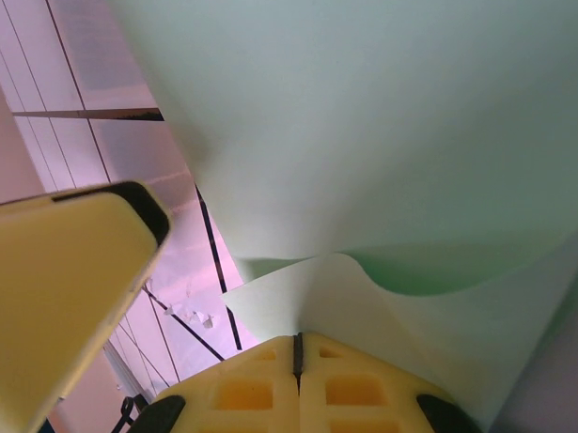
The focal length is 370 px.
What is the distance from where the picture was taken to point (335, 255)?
0.074 m

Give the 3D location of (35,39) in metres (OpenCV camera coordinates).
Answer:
(-0.137, -0.095, 0.200)

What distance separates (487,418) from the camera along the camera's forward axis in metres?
0.060

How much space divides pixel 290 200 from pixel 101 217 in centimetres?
3.7

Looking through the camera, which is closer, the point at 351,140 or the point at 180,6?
the point at 351,140

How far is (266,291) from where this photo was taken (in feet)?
0.322

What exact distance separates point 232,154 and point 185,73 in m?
0.023

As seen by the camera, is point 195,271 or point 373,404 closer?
point 373,404

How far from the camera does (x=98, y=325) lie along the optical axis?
0.211ft

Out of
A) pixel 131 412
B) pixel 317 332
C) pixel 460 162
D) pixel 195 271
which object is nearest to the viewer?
pixel 460 162

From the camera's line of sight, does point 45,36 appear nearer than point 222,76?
No

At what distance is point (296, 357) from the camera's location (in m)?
0.077

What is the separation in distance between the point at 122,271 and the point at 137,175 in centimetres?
9.0

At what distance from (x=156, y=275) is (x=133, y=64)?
0.351 ft

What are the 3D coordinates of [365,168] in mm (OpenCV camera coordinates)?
(12, -8, 60)

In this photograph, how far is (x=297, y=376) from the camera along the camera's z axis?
0.069 meters

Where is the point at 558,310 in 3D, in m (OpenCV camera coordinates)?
(0.034, 0.012, 0.045)

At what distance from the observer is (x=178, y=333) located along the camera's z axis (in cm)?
19.7

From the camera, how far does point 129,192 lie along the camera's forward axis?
0.087 meters

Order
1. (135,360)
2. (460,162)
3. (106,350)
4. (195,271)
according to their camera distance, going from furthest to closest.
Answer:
(106,350) > (135,360) > (195,271) > (460,162)

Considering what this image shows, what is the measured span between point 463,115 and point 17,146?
1.905 ft

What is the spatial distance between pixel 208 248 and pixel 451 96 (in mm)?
93

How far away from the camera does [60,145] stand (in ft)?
0.837
